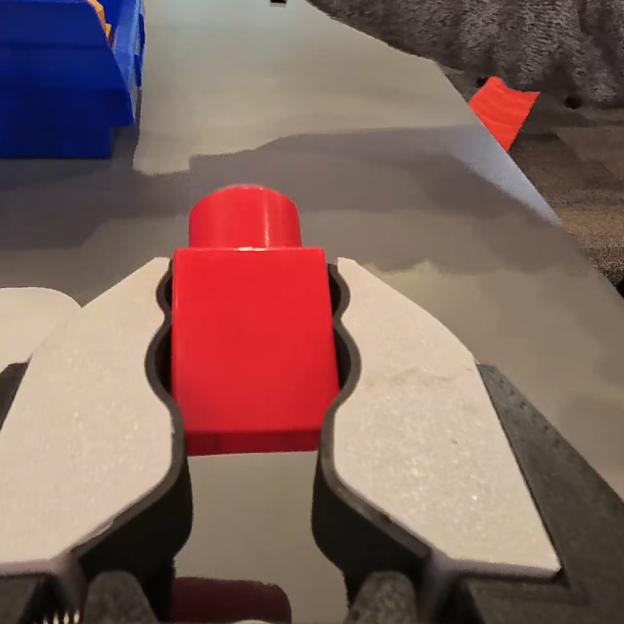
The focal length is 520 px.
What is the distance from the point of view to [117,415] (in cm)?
7.8

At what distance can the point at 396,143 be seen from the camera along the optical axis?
404 millimetres

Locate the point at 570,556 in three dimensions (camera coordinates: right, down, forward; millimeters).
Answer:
(30, 29, 67)

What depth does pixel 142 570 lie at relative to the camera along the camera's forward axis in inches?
2.78

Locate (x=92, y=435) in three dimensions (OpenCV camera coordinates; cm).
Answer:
(-3.3, 1.9, 7.5)

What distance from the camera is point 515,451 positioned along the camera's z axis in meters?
0.08

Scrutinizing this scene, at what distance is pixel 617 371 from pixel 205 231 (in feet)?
0.80

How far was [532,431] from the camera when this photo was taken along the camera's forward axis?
8.3 centimetres

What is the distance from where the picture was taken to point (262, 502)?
20.1 cm

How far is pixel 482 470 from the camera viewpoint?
76 mm

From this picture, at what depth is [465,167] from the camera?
1.290ft

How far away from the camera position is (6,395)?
8.0 centimetres

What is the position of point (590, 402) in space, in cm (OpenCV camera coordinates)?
(12.7, 4.3, 26.1)
